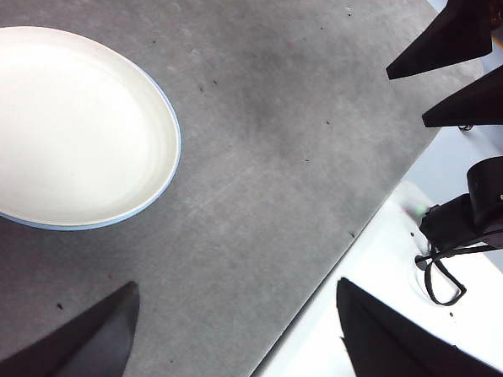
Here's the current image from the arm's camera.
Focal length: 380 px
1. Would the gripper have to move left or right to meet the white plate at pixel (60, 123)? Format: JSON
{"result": "left"}
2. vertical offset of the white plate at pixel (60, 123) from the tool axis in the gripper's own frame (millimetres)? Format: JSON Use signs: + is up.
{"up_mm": 18}
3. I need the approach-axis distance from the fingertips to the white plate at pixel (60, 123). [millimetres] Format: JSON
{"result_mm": 211}
